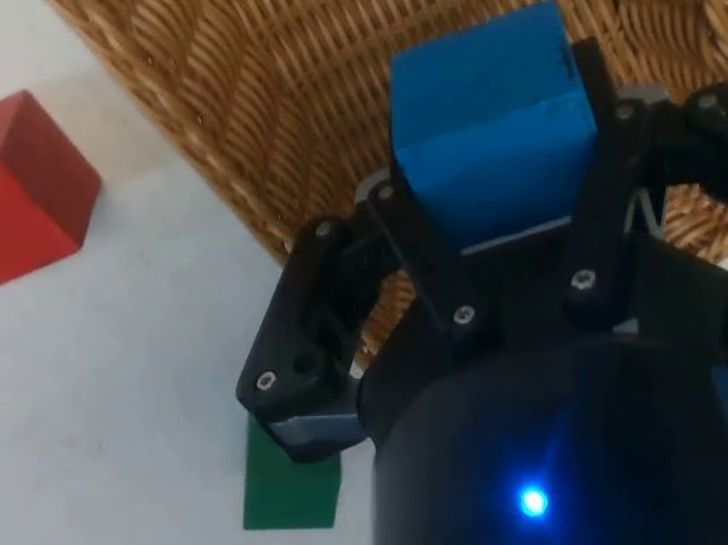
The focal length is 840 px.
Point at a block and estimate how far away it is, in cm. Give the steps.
Location: (28, 187)
Endpoints: (28, 93), (28, 272)
Size in pixels = 272 - 93 = 179 px
True size ~ 7.0 cm
Distance = focal length * true size / size in pixels = 840 * 7.0 / 179 = 32.8 cm
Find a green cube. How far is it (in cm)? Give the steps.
Location: (290, 495)
Endpoints: (246, 474), (340, 478)
Size in pixels = sqrt((340 - 246)**2 + (478 - 474)**2) = 94 px
True size ~ 4.8 cm
Distance = focal length * true size / size in pixels = 840 * 4.8 / 94 = 42.9 cm
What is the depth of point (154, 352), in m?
0.43
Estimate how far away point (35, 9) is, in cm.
31.6
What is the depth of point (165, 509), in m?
0.52
